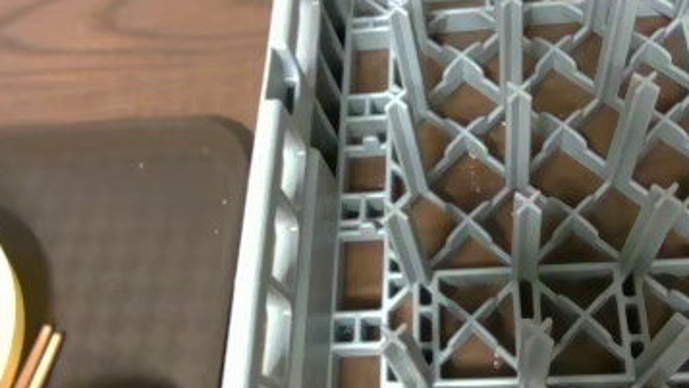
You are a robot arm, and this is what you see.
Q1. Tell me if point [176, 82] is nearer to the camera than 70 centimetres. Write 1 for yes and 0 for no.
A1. 1

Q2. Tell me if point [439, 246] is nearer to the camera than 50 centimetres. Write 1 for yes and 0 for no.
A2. 1

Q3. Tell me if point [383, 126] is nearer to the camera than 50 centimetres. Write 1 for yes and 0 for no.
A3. 1

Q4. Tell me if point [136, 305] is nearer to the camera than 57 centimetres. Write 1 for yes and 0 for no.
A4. 1

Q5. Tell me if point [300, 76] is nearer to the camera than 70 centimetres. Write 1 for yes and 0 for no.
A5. 1

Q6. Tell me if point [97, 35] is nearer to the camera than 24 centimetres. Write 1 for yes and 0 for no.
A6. 0

